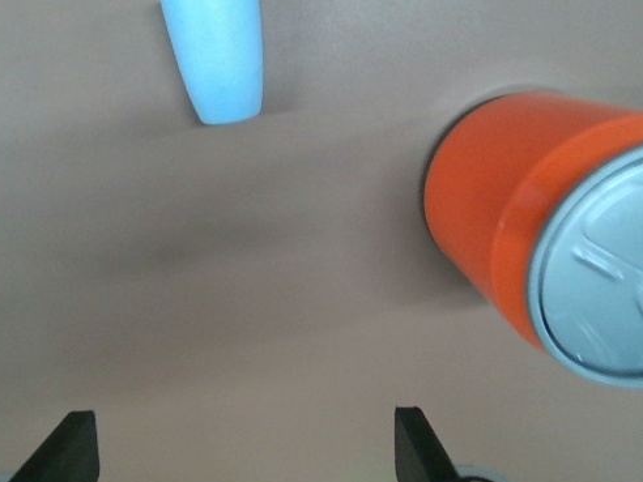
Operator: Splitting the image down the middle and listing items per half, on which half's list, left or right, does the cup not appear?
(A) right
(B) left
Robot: (A) right
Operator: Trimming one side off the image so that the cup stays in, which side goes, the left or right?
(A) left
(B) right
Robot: (B) right
